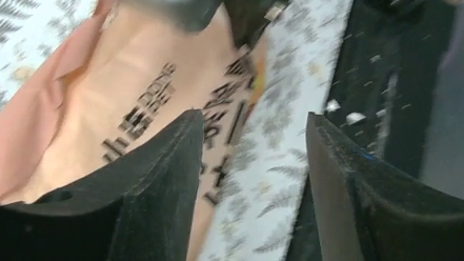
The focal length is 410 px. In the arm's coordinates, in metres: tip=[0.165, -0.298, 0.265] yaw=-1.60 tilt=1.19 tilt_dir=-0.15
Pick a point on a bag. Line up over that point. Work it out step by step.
Bag: pixel (126, 72)
Spot straight below the gripper: (213, 147)
Offset right in the picture: about -0.048 m
Offset up in the picture: about 0.045 m
Picture right, in the arm's axes = (cos(yaw), sin(yaw)) = (cos(-1.60), sin(-1.60)) = (-0.029, -1.000)
Picture up, in the arm's axes = (-sin(yaw), cos(yaw)) = (1.000, -0.029)
Move = offset right * picture right + offset up * picture up = -0.048 * (-0.029, -1.000) + 0.045 * (1.000, -0.029) = (0.046, 0.047) m
New position = tip + move = (0.165, -0.298) + (0.046, 0.047) = (0.211, -0.251) m
Length of the move = sqrt(0.046^2 + 0.047^2) = 0.066 m
Lined up to begin with (within 0.02 m)? 0.066 >= 0.02, so no
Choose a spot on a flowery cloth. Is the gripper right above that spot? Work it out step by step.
Flowery cloth: pixel (5, 1)
Spot straight below the gripper: (213, 147)
Offset right in the picture: about -0.160 m
Offset up in the picture: about 0.136 m
Picture right, in the arm's axes = (cos(yaw), sin(yaw)) = (cos(-1.60), sin(-1.60)) = (-0.029, -1.000)
Picture up, in the arm's axes = (-sin(yaw), cos(yaw)) = (1.000, -0.029)
Move = offset right * picture right + offset up * picture up = -0.160 * (-0.029, -1.000) + 0.136 * (1.000, -0.029) = (0.141, 0.156) m
New position = tip + move = (0.165, -0.298) + (0.141, 0.156) = (0.306, -0.142) m
Length of the move = sqrt(0.141^2 + 0.156^2) = 0.210 m
Lined up (within 0.02 m)? 0.210 >= 0.02, so no
